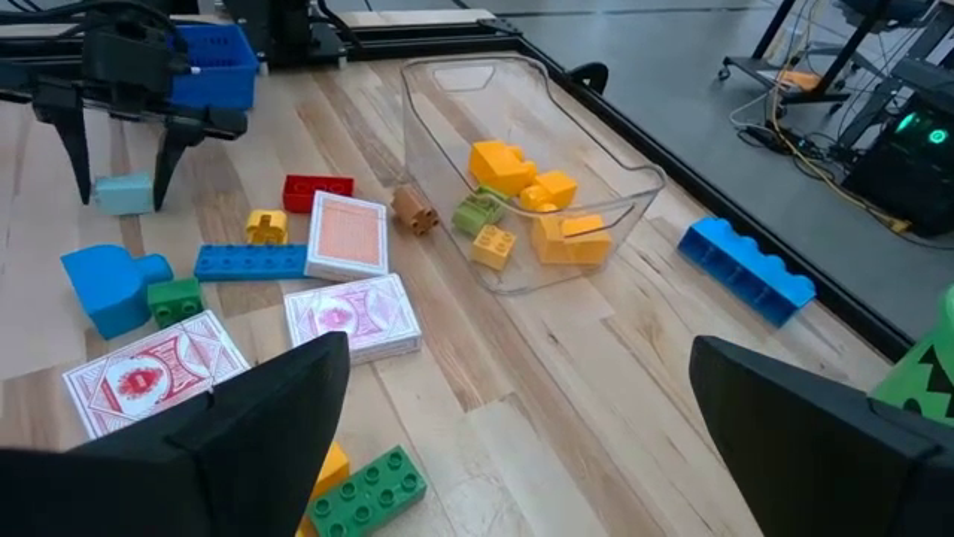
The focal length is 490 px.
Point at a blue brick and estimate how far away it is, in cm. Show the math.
Location: (772, 290)
Edges: (693, 225), (799, 308)
Apparent span = sqrt((799 - 693)^2 + (308 - 225)^2) = 135 px
Actual span ≈ 12.4 cm
Distance from the camera = focal length * actual span / apparent span = 490 * 12.4 / 135 = 45.0 cm
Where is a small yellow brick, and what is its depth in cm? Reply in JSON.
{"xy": [492, 246], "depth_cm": 41.7}
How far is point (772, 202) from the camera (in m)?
2.36
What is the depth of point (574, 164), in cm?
60.6
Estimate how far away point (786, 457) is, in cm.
7.9
